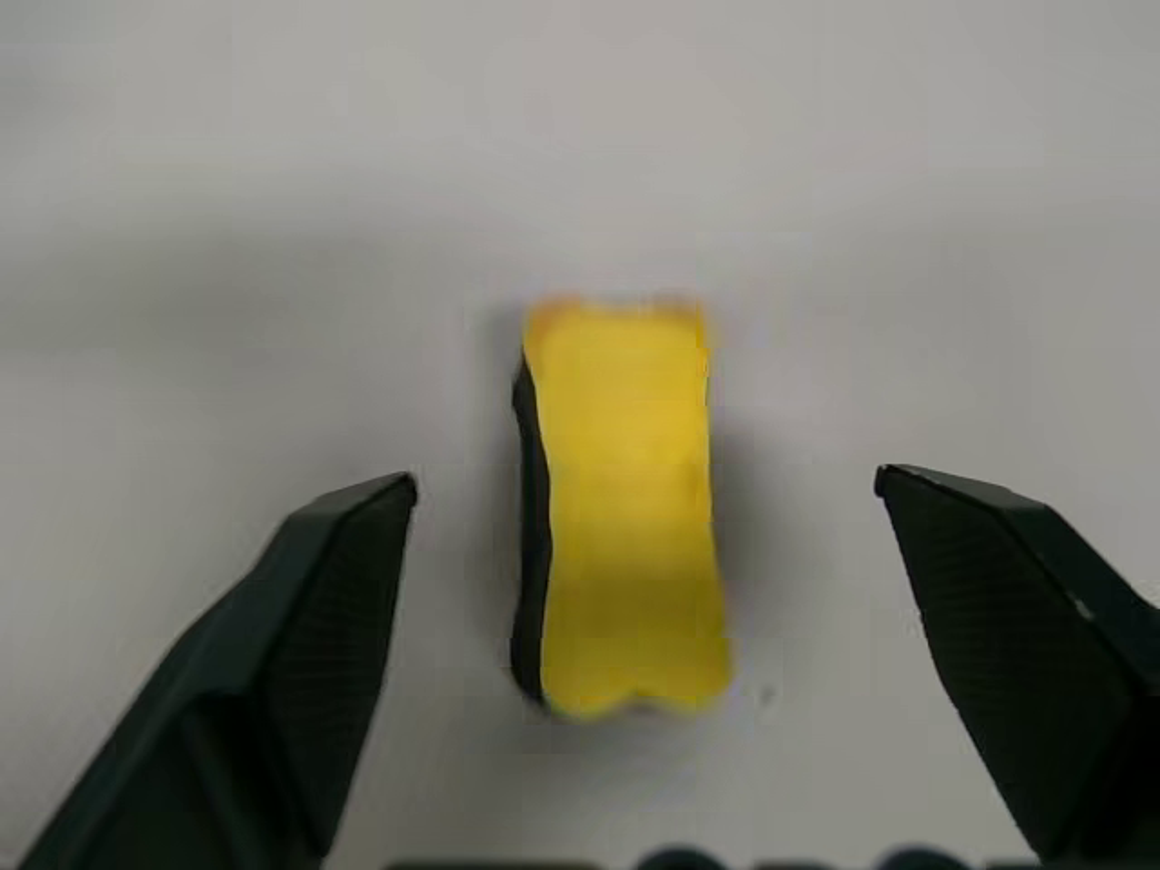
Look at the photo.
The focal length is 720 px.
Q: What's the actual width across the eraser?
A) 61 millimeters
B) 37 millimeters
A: B
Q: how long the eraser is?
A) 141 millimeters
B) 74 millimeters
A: B
